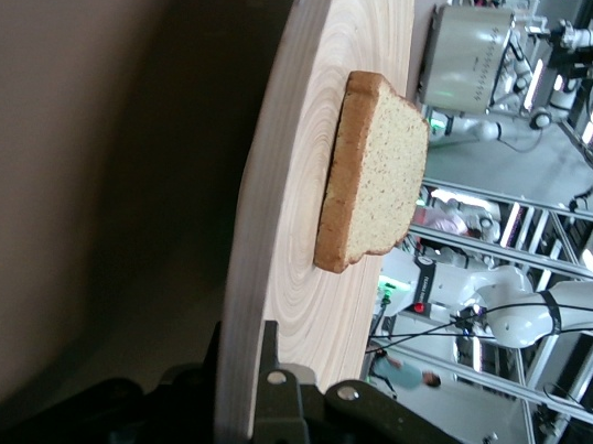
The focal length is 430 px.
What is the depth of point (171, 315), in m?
0.165
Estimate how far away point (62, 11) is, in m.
0.091
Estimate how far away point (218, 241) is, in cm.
19.1
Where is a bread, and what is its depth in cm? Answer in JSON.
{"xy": [377, 165], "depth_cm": 17.4}
